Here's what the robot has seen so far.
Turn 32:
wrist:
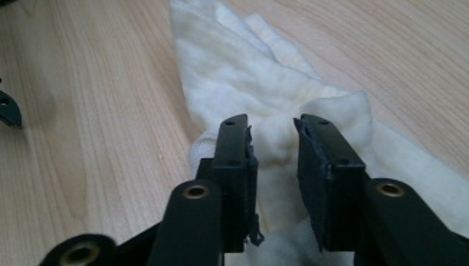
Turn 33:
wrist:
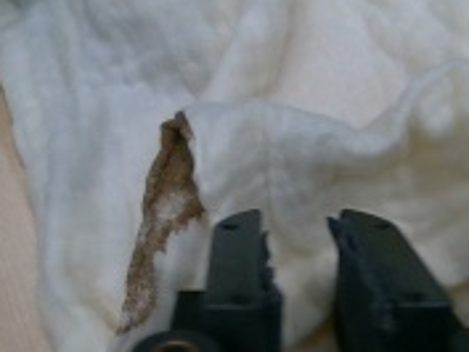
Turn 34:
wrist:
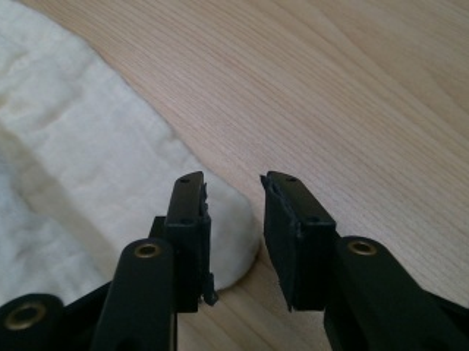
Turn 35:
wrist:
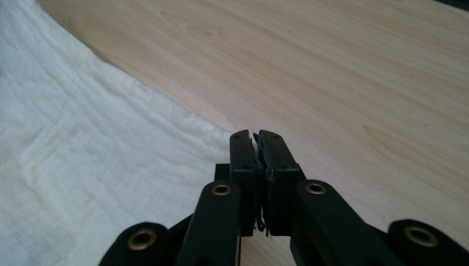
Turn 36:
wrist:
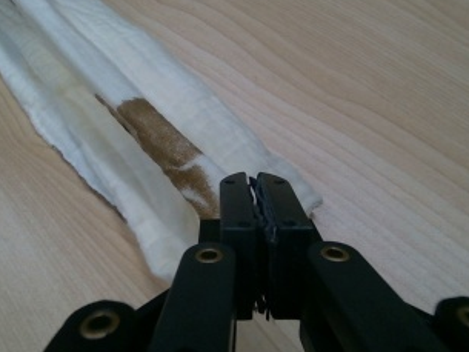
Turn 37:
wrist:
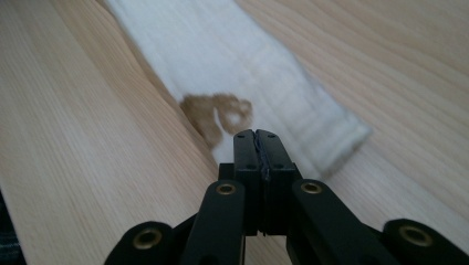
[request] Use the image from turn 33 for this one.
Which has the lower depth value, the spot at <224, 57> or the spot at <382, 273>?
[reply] The spot at <382, 273>
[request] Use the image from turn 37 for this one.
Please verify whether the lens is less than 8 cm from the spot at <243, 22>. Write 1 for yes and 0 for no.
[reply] 0
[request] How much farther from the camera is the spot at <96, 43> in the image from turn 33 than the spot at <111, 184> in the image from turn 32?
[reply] 2.3 cm
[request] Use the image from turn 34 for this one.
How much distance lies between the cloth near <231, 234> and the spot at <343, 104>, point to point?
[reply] About 7.9 cm
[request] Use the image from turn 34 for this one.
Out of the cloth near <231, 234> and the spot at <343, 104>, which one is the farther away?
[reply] The spot at <343, 104>
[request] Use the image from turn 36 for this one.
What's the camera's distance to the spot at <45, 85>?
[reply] About 18.5 cm
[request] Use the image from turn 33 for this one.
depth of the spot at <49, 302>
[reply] About 12.8 cm
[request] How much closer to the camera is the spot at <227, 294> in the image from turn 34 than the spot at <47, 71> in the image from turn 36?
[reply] 7.7 cm
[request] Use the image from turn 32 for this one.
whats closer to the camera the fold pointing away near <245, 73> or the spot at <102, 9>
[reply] The fold pointing away near <245, 73>
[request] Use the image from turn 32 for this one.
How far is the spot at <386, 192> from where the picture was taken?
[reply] About 6.7 cm
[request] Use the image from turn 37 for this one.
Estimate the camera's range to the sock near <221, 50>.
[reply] About 16.5 cm
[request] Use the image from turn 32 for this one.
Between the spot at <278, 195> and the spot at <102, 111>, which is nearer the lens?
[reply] The spot at <278, 195>
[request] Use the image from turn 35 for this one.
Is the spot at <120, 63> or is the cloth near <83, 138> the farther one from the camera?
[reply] The spot at <120, 63>
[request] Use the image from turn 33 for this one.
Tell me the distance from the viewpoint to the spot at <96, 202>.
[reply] About 13.2 cm
